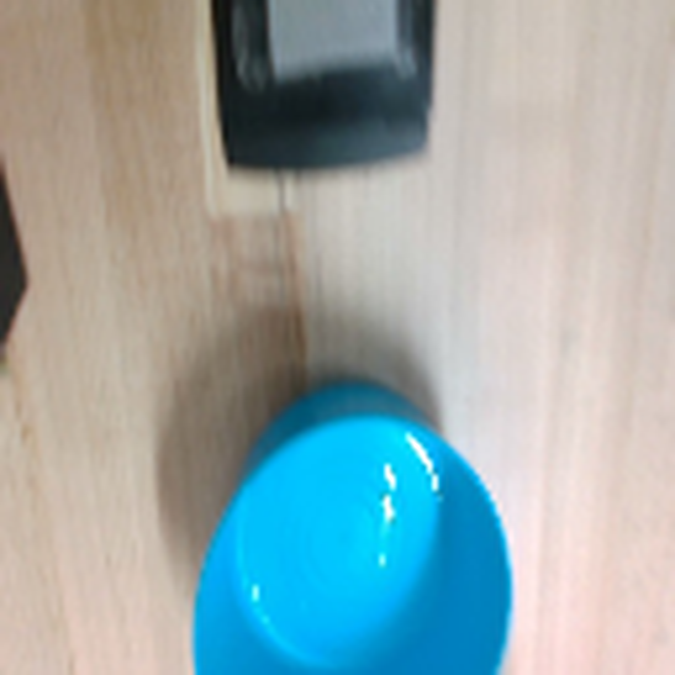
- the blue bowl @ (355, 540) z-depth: 27 centimeters
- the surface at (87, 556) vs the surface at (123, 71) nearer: The surface at (123, 71)
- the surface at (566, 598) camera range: 29 centimeters
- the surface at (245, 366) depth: 25 centimeters
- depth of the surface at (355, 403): 23 centimeters
